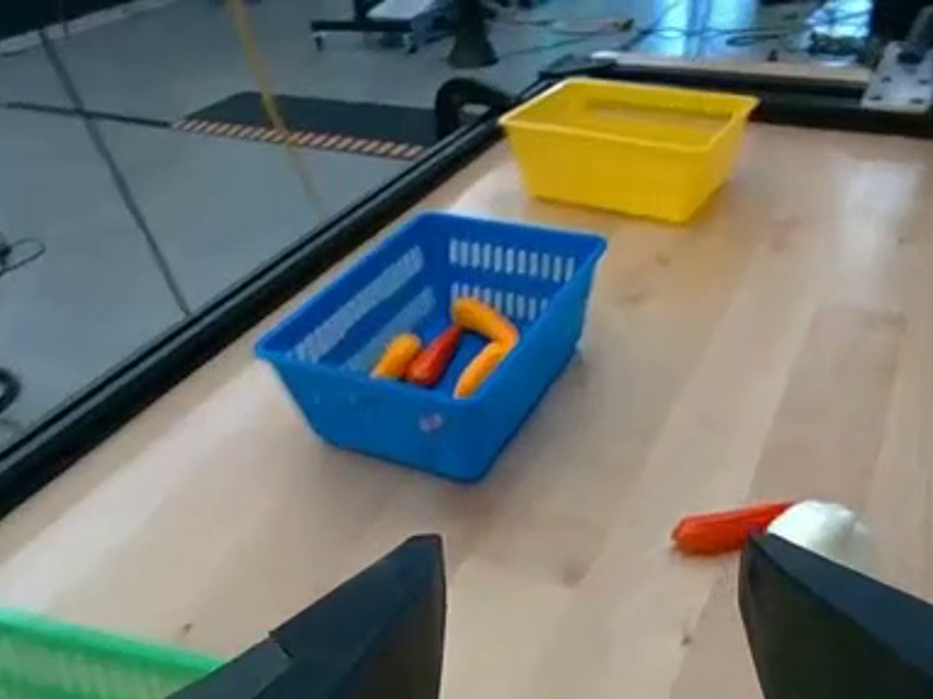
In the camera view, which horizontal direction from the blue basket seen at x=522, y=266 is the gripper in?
right
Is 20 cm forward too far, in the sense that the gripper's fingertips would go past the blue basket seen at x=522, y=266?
no
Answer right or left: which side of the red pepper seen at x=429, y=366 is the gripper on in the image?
right
